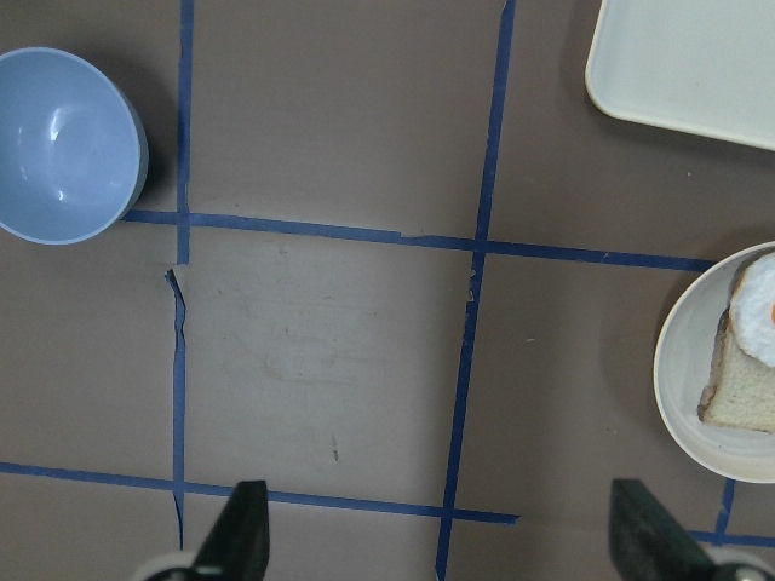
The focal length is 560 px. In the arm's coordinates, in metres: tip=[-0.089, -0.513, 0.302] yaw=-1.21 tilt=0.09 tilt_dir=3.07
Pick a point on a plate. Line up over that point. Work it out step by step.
Plate: at (741, 454)
Going straight down, the gripper lands at: (419, 294)
Error right in the picture: about 0.270 m
Error up in the picture: about -0.137 m
Picture right, in the arm's axes = (cos(yaw), sin(yaw)) = (cos(-1.21), sin(-1.21)) = (0.353, -0.936)
Picture up, in the arm's axes = (-sin(yaw), cos(yaw)) = (0.936, 0.353)
Move = error right * picture right + error up * picture up = 0.270 * (0.353, -0.936) + (-0.137) * (0.936, 0.353) = (-0.033, -0.301) m
Goal = tip + move = (-0.089, -0.513) + (-0.033, -0.301) = (-0.122, -0.814) m
Length of the move = sqrt((-0.033)^2 + (-0.301)^2) = 0.303 m
Lined up to begin with (within 0.02 m)? 0.303 >= 0.02, so no
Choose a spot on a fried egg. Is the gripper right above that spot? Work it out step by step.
Fried egg: at (752, 305)
Going straight down, the gripper lands at: (419, 294)
Error right in the picture: about 0.254 m
Error up in the picture: about -0.005 m
Picture right, in the arm's axes = (cos(yaw), sin(yaw)) = (cos(-1.21), sin(-1.21)) = (0.353, -0.936)
Picture up, in the arm's axes = (-sin(yaw), cos(yaw)) = (0.936, 0.353)
Move = error right * picture right + error up * picture up = 0.254 * (0.353, -0.936) + (-0.005) * (0.936, 0.353) = (0.085, -0.240) m
Goal = tip + move = (-0.089, -0.513) + (0.085, -0.240) = (-0.004, -0.753) m
Length of the move = sqrt(0.085^2 + (-0.240)^2) = 0.255 m
Lined up (within 0.02 m)? 0.255 >= 0.02, so no
